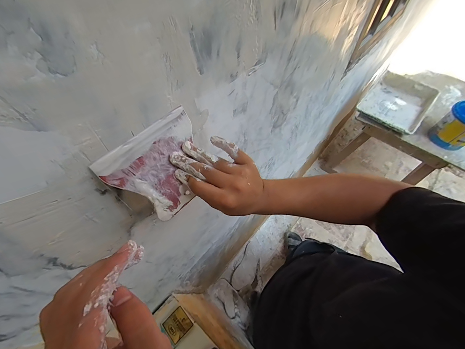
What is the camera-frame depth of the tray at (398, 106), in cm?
105.5
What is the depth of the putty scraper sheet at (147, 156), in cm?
25.2
